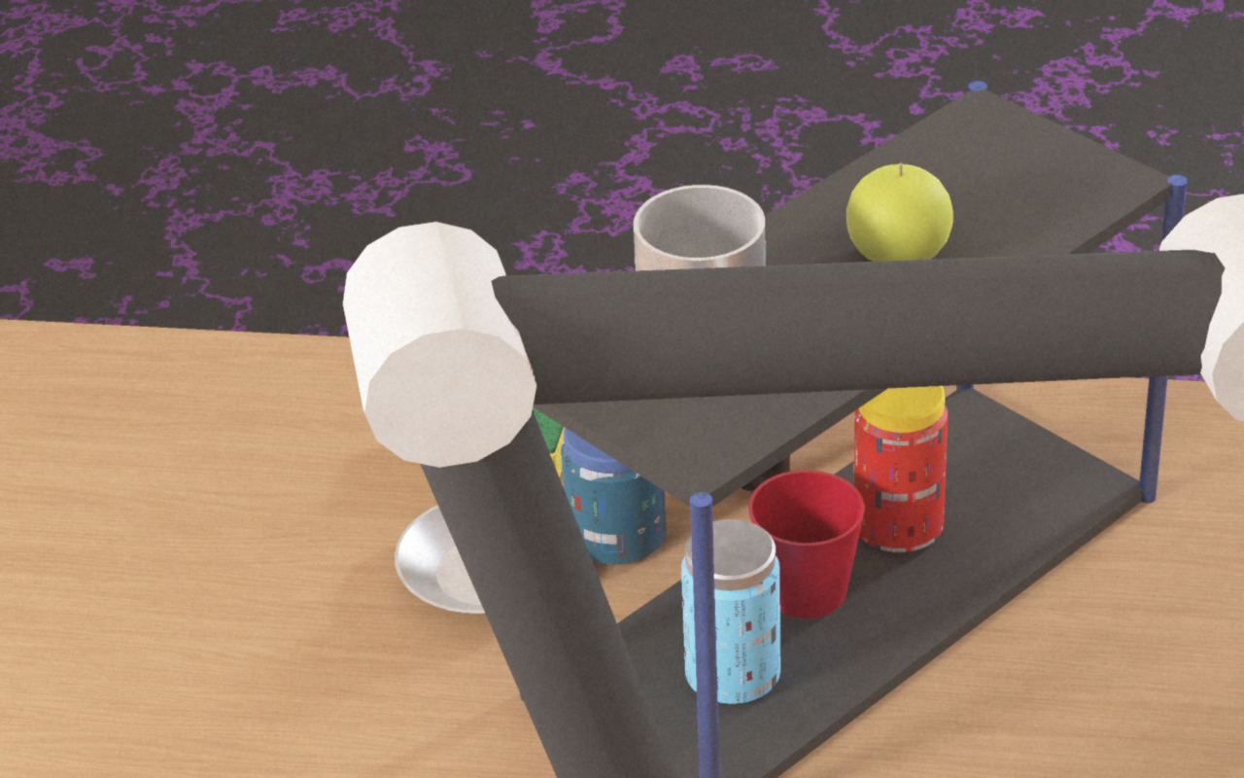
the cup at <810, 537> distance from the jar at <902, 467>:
0.10 metres.
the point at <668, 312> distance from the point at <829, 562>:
0.65 metres.
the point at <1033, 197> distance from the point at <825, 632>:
0.37 metres.
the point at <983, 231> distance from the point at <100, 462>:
0.81 metres.
